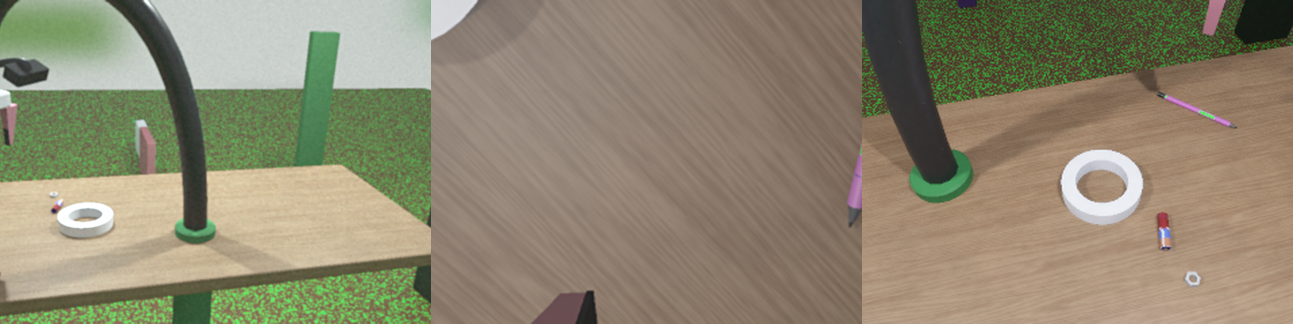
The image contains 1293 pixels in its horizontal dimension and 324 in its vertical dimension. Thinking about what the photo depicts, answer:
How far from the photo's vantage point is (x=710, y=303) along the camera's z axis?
1.320ft

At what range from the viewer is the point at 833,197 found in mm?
371

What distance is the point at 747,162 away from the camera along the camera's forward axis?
0.370 meters

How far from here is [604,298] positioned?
409mm

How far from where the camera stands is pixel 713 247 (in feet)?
1.279

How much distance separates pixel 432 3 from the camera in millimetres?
337

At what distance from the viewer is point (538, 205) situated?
1.291 feet

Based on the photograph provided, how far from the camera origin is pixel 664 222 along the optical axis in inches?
15.28

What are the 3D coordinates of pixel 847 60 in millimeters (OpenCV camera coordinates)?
(92, -47, 345)

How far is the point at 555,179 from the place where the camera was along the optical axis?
1.269ft
